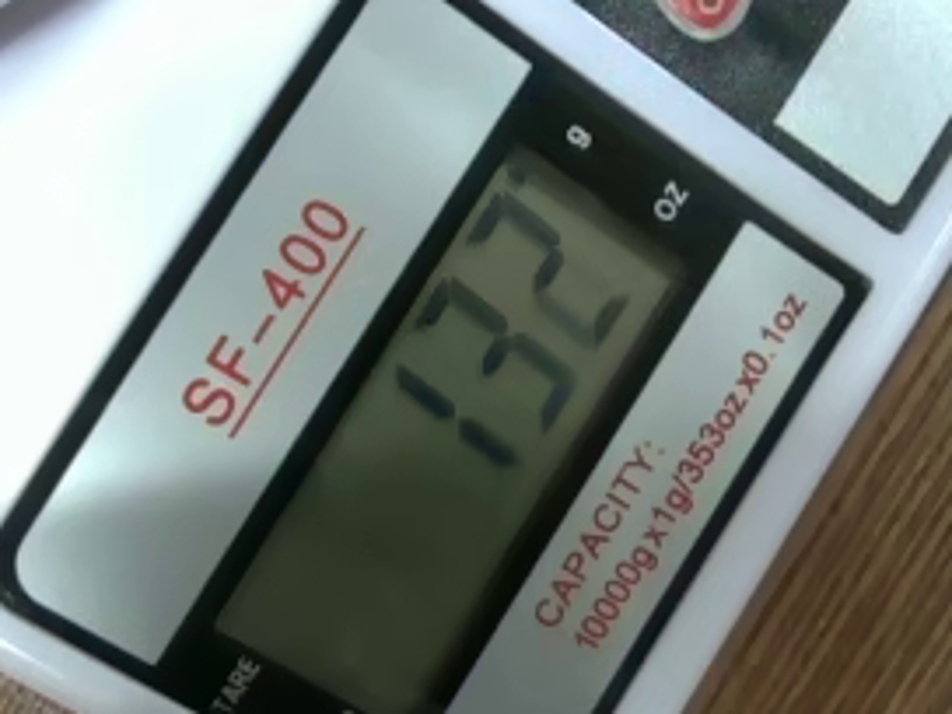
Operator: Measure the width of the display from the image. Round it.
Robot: 2 cm
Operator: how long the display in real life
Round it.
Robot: 5 cm
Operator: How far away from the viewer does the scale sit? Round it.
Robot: 10 cm
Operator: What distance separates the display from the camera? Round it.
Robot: 10 cm
